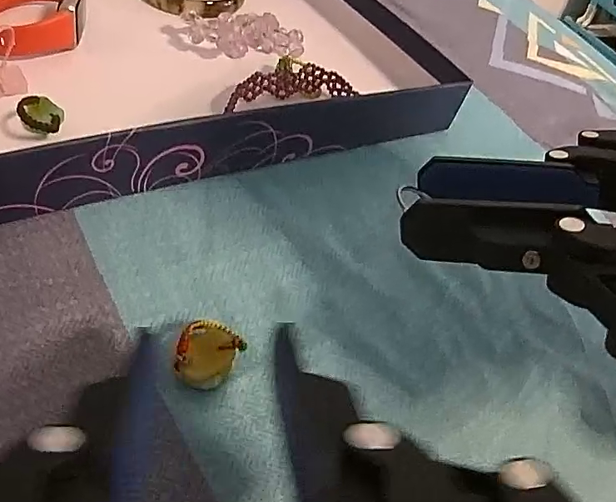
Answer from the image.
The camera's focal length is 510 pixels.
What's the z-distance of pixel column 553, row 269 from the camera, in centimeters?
approx. 12.3cm
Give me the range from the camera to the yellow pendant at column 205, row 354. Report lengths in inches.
approx. 5.3in
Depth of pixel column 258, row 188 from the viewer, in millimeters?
approx. 193mm
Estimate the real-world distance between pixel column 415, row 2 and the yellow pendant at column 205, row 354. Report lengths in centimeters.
approx. 34.9cm
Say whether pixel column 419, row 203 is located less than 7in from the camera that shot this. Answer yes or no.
yes
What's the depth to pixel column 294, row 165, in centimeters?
approx. 20.7cm
